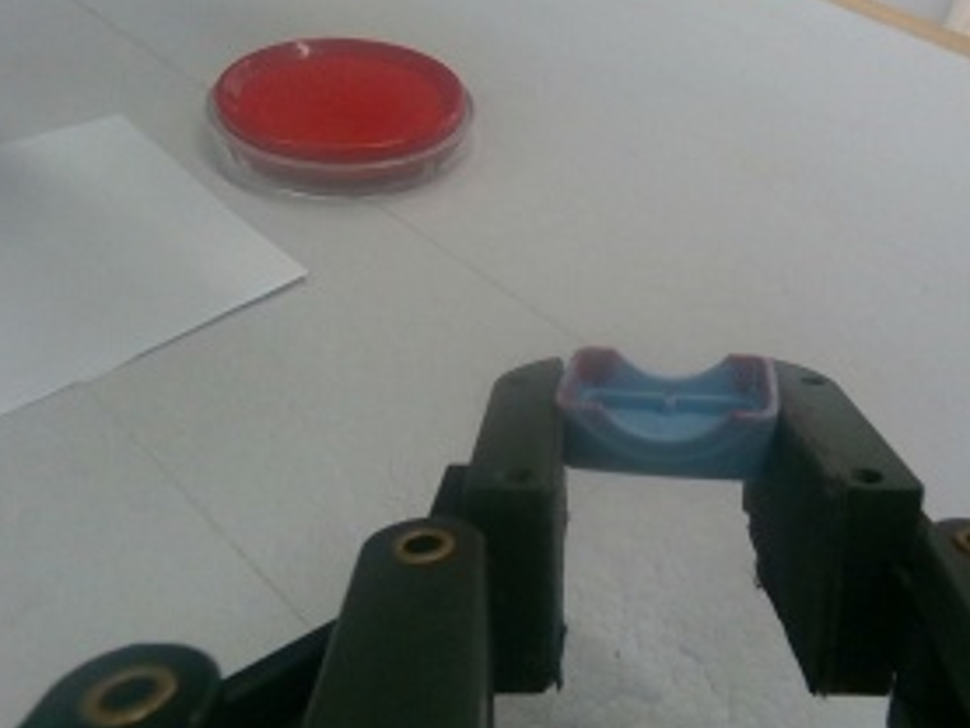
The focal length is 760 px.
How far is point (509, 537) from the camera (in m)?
0.064
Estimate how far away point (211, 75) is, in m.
0.264
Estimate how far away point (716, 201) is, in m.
0.248
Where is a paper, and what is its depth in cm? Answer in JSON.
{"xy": [47, 250], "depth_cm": 19.1}
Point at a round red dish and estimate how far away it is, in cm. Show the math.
Location: (337, 110)
Endpoints: (211, 113), (467, 113)
Apparent span = 467 - 211 = 256 px
True span: about 7.4 cm
Distance from the camera = focal length * true span / apparent span = 760 * 7.4 / 256 = 22.0 cm
